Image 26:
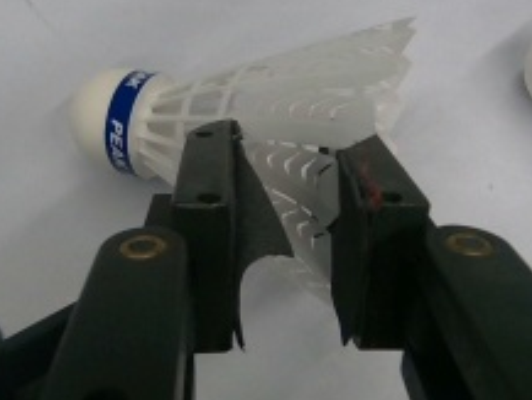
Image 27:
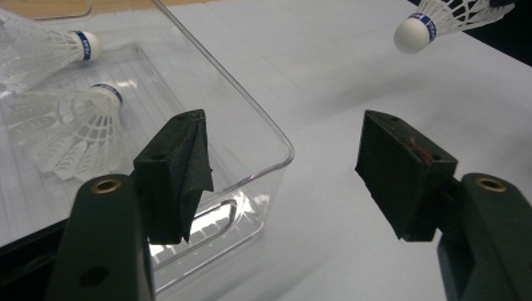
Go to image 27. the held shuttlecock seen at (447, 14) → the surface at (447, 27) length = 0.9 cm
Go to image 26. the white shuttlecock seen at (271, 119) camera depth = 10.6 cm
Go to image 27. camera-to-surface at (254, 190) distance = 13.9 cm
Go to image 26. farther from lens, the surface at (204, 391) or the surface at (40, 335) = The surface at (204, 391)
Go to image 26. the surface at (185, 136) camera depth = 10.8 cm
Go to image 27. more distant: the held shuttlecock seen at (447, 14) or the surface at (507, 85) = The surface at (507, 85)
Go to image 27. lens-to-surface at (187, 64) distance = 22.9 cm
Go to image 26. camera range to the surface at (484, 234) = 8.4 cm
